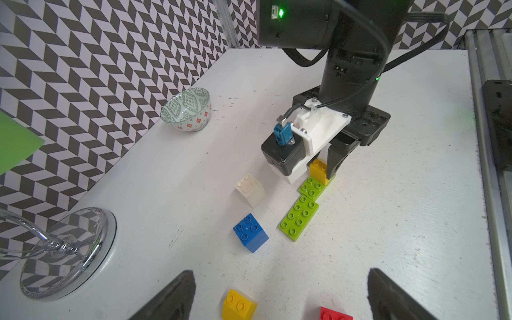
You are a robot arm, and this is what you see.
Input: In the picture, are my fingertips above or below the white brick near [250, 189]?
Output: below
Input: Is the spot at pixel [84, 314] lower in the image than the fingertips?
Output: yes
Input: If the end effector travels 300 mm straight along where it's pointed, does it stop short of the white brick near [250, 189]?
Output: no
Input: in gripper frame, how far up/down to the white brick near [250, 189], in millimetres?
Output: 61 mm down
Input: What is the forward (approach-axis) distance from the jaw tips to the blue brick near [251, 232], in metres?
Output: around 0.115 m
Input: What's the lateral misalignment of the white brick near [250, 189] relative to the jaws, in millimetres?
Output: 29 mm left
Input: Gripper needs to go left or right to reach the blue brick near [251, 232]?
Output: left
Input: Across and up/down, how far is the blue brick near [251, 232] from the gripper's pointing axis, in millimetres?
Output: 25 mm left / 88 mm down
